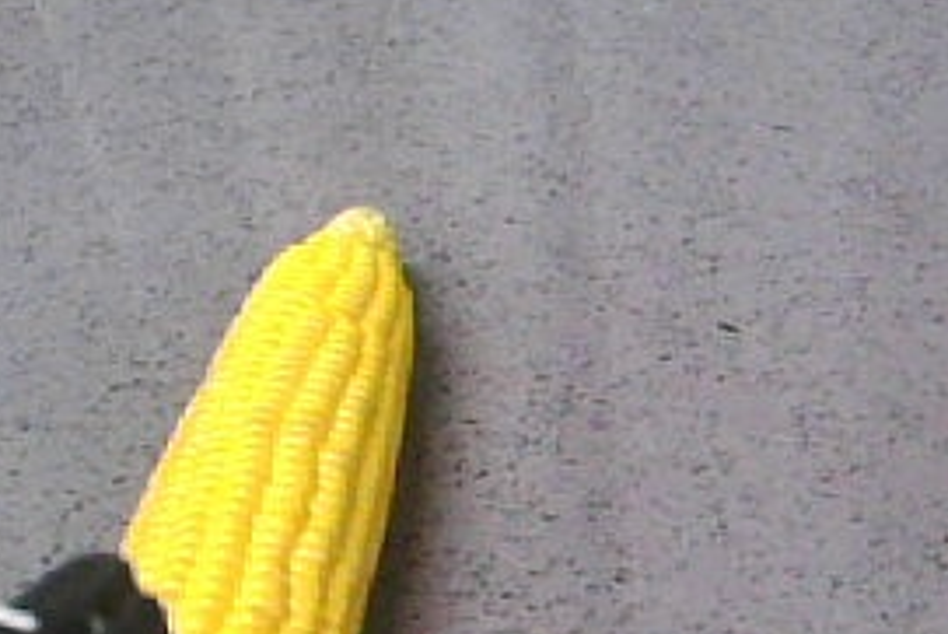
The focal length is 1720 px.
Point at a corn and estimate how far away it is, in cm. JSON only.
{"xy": [253, 541], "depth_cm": 32.9}
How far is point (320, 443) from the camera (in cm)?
35.5
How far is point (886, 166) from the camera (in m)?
0.506
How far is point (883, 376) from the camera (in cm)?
43.1
